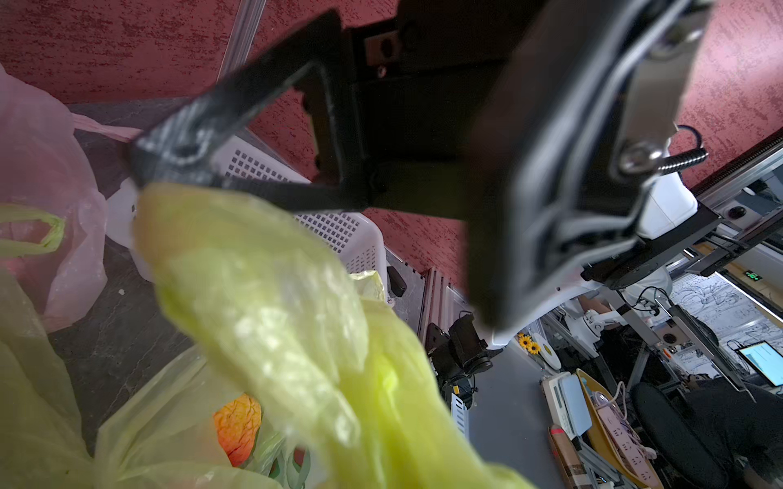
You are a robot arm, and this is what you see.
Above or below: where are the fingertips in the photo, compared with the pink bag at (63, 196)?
Below
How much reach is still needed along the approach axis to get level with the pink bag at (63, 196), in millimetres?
Roughly 168 mm
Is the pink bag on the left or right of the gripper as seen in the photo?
Left
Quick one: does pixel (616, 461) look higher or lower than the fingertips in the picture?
Lower
